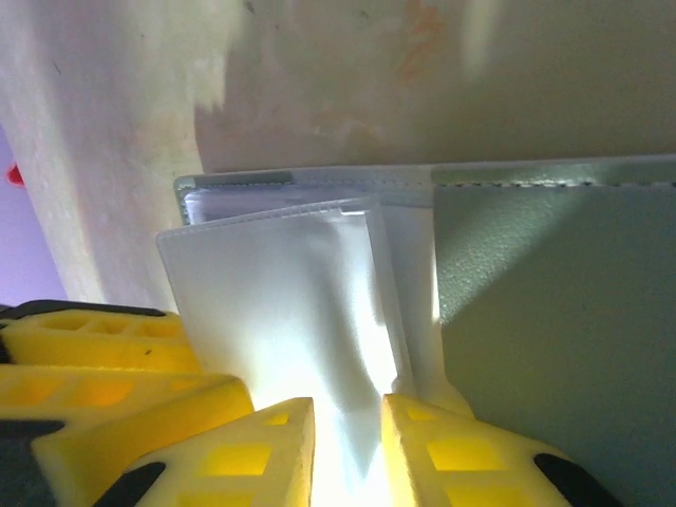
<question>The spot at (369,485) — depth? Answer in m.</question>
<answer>0.109 m</answer>
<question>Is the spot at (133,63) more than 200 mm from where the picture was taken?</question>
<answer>no</answer>
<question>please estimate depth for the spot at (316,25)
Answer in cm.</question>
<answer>8.4 cm</answer>
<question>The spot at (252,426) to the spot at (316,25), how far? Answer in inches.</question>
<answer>3.1 in</answer>
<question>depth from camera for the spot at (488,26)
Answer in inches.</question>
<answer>2.4 in</answer>
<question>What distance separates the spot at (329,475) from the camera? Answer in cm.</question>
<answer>11.5 cm</answer>
